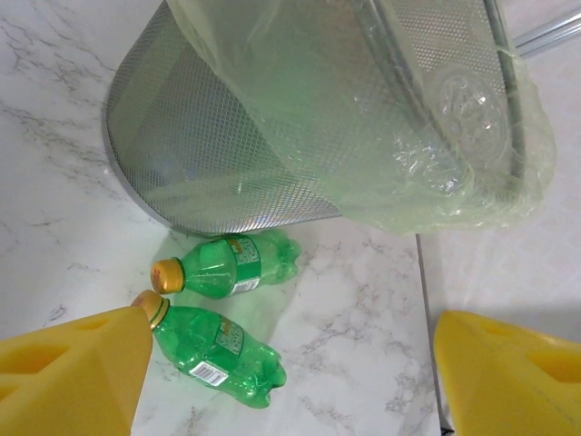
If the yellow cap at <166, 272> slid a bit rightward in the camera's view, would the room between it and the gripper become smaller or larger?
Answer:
smaller
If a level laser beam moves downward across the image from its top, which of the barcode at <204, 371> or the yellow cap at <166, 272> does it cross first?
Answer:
the yellow cap
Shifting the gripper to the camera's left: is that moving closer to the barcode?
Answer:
yes
